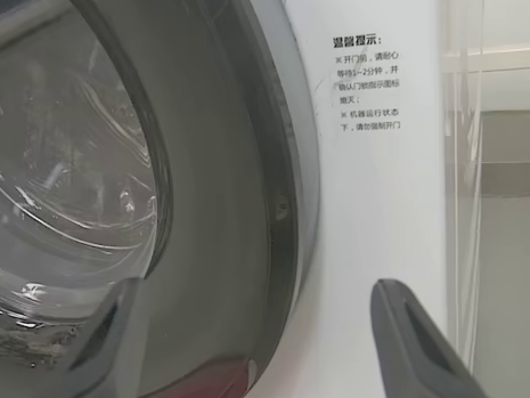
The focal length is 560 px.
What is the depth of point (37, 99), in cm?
38.9
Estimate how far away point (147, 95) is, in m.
0.256
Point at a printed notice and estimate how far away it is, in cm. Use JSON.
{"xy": [366, 61], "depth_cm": 24.5}
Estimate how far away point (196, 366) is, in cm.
32.4
